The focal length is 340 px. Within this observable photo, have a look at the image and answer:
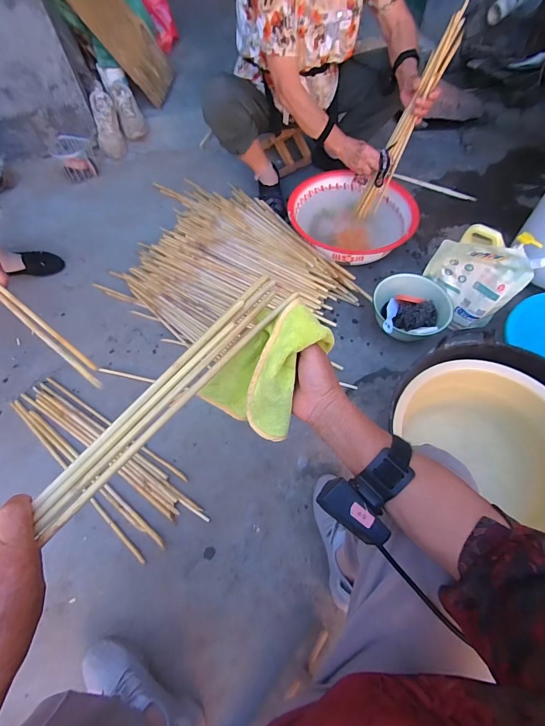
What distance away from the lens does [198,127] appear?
1384 mm

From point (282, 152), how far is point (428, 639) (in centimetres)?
137.1

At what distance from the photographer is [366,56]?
956 mm

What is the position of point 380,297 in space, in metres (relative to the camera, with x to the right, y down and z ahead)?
(0.285, -0.174, 0.896)

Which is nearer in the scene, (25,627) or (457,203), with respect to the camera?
(25,627)

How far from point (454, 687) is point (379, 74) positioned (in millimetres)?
1296

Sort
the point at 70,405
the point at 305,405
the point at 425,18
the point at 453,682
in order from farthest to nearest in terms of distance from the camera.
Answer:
the point at 425,18 → the point at 70,405 → the point at 305,405 → the point at 453,682

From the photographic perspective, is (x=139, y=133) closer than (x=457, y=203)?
No

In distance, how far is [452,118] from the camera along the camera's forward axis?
133.6cm

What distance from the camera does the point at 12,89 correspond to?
1153mm

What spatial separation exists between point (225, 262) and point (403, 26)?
751mm

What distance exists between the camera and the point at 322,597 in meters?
0.635

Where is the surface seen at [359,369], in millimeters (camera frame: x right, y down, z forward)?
(227, 18, 883)

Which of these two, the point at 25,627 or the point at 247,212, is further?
the point at 247,212

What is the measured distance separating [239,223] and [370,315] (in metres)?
0.511

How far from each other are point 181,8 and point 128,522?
2.148 metres

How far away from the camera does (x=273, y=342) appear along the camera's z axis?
0.366 meters

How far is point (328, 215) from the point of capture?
3.561 ft

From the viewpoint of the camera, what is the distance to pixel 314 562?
66.8 cm

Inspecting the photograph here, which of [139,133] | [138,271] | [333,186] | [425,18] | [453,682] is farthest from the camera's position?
[425,18]

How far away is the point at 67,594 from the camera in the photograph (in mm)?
649

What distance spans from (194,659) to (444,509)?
0.568 m

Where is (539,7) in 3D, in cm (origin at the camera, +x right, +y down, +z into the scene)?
(104.2, -138.9, 132.7)
